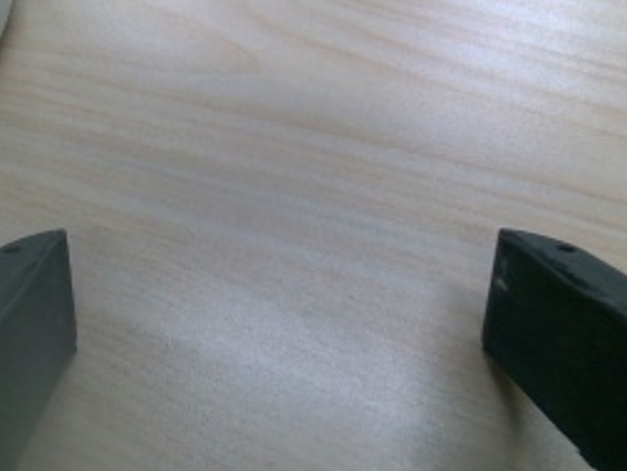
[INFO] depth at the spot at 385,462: 10.8 cm
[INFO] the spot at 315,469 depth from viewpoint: 10.5 cm
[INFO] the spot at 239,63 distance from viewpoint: 15.1 cm
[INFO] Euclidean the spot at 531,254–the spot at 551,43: 10.5 cm
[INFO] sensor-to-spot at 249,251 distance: 12.5 cm
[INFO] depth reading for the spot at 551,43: 16.9 cm
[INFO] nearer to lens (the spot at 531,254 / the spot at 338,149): the spot at 531,254
